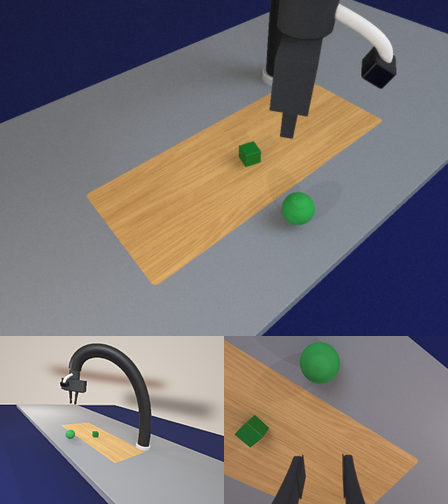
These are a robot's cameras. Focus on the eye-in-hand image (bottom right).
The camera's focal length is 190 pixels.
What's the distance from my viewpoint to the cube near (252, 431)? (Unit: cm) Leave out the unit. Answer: 31.7
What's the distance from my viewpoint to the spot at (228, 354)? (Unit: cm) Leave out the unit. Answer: 29.7
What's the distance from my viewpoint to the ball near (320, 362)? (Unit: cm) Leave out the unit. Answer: 24.9
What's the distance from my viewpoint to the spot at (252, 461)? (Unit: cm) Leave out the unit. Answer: 38.6
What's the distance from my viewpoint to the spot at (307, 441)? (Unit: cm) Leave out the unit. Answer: 36.6
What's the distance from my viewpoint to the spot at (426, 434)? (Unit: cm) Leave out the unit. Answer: 36.2
